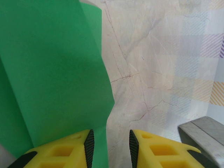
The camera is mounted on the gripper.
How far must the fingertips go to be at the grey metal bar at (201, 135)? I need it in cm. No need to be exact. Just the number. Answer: 6
